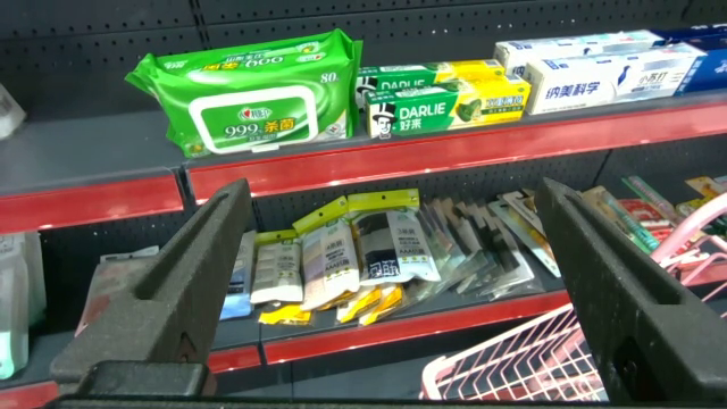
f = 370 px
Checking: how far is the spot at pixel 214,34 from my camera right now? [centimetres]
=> Approx. 57.9cm.
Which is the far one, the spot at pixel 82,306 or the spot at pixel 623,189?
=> The spot at pixel 623,189.
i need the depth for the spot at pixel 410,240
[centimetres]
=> Approx. 84.2cm.
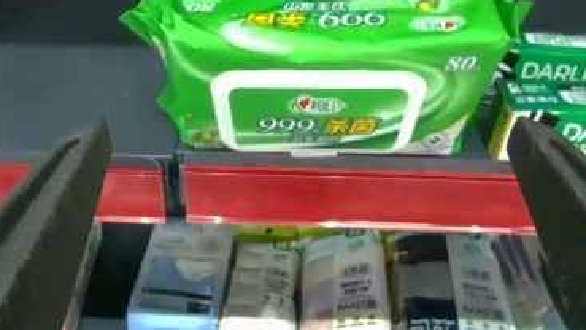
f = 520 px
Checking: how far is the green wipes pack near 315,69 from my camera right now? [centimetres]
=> Approx. 28.0cm.
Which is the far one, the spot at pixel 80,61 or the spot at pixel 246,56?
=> The spot at pixel 80,61.
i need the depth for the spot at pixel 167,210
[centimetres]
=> Approx. 36.2cm.
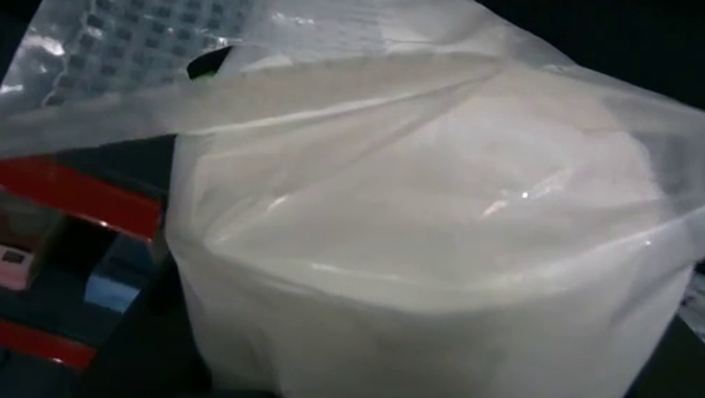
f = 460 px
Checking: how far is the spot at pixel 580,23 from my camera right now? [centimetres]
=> Approx. 51.7cm.
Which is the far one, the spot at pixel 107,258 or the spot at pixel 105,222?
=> The spot at pixel 107,258.
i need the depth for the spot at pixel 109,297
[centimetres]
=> Approx. 72.7cm.
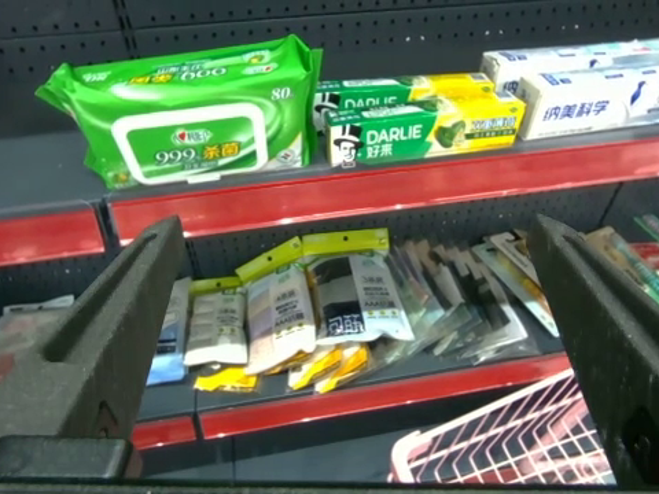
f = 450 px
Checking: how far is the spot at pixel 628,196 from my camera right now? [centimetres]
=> Approx. 105.8cm.
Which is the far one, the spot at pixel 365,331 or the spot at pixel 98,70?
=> The spot at pixel 365,331.
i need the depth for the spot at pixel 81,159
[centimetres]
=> Approx. 44.8cm.
